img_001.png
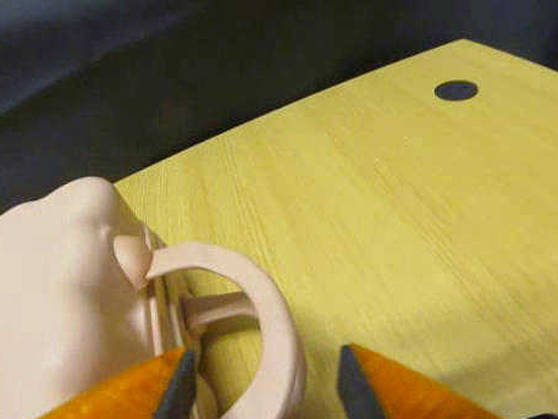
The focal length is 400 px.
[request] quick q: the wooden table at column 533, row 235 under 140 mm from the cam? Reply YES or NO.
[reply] NO.
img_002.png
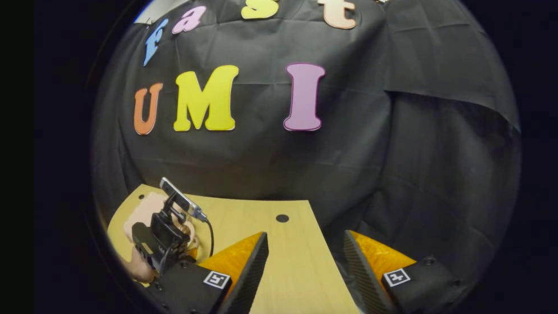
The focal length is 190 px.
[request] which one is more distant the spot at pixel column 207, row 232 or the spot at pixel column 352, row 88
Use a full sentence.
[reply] Between the spot at pixel column 207, row 232 and the spot at pixel column 352, row 88, the one lying at greater depth is the spot at pixel column 352, row 88.
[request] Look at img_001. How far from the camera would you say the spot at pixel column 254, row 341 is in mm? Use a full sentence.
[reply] The camera depth at the spot at pixel column 254, row 341 is 248 mm.
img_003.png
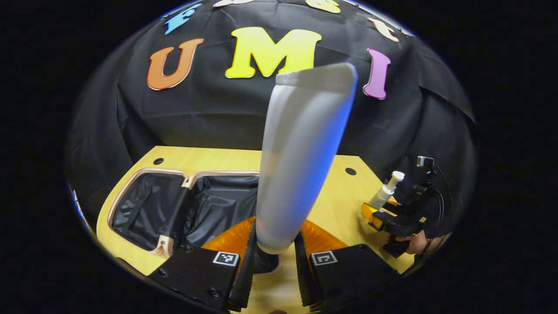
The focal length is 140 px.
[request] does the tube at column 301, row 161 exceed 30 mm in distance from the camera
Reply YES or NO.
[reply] YES.
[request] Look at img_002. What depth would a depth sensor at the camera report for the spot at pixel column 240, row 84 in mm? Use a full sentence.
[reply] In camera coordinates, the spot at pixel column 240, row 84 has a depth of 777 mm.
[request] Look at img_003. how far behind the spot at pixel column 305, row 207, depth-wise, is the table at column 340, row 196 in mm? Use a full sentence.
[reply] Compared with the spot at pixel column 305, row 207, the table at column 340, row 196 is farther from the lens by 317 mm.
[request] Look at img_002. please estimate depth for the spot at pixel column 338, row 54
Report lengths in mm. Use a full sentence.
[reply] From where the picture was taken, the spot at pixel column 338, row 54 is about 727 mm away.
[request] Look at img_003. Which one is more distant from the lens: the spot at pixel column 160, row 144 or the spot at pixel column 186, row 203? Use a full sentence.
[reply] Ranking the spot at pixel column 160, row 144 and the spot at pixel column 186, row 203 by depth, the farther comes out as the spot at pixel column 160, row 144.
